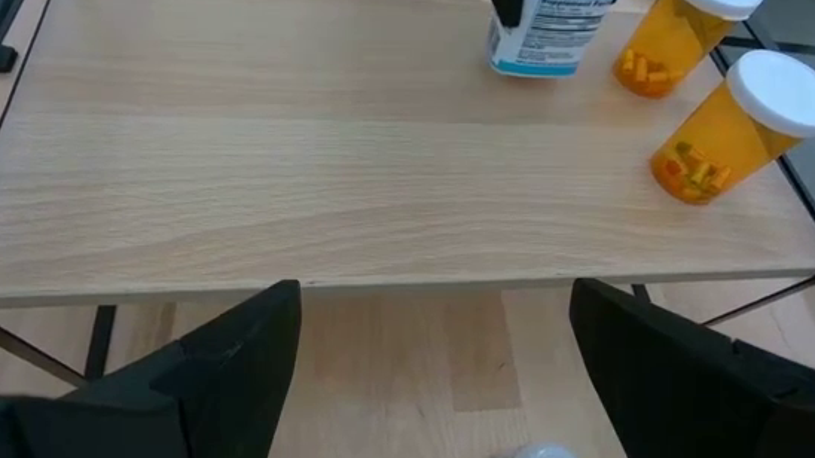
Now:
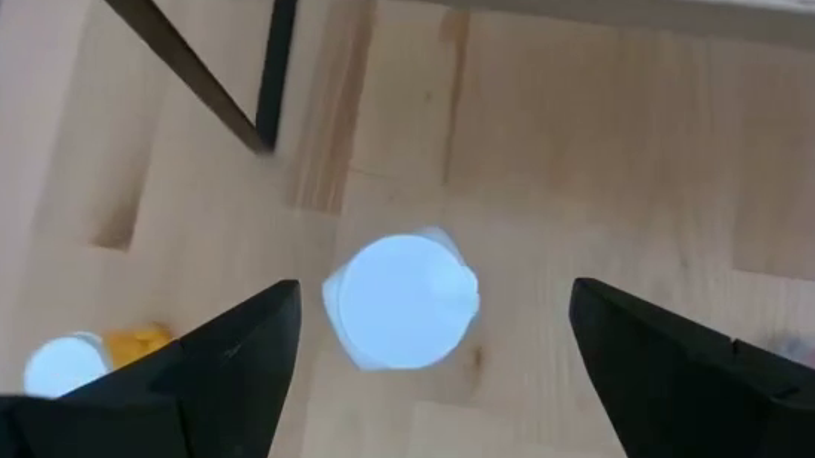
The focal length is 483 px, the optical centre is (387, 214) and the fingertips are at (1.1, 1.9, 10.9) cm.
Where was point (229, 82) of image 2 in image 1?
[60, 353]
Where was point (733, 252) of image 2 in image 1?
[453, 399]
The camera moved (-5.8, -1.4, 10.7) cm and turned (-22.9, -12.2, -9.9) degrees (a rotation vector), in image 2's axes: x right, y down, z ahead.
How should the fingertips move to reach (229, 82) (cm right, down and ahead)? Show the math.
Match in image 1: (60, 353)
Lens distortion: small, but the shift is too small to rely on once the turn is undone
Depth by eye: about 22.9 cm
Right of the camera = (x - centre x) * depth / focal length = (229 - 387) * 22.9 / 483 = -7.5 cm
Down from the camera = (y - centre y) * depth / focal length = (82 - 214) * 22.9 / 483 = -6.3 cm
Offset = (right, down, depth) - fingertips = (-7.5, -6.3, 22.9) - (1.1, 1.9, 10.9) = (-8.6, -8.2, 12.0) cm
Is that point where the fingertips would close? no
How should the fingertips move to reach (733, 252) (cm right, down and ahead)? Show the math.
Match in image 1: (453, 399)
Lens distortion: small
Corrected for the turn = (453, 399) rotated by (22.9, 12.2, 9.9) degrees = (538, 219)
Parallax in x = 538 - 733 = -195 px
Pixels from centre = 538 - 387 = 151 px
Depth = (focal length * move right - pixels from centre * move ahead) / parallax = (483 * (-5.8) - 151 * 10.7) / (-195) = (-2801.4 - 1615.7) / (-195) = -4417.1 / (-195) = 22.7 cm
Right of the camera: about 16.5 cm
Down from the camera: about 1.8 cm
Offset = (right, down, depth) - fingertips = (16.5, 1.8, 22.7) - (1.1, 1.9, 10.9) = (15.4, -0.1, 11.8) cm
Is that point where the fingertips would close? no
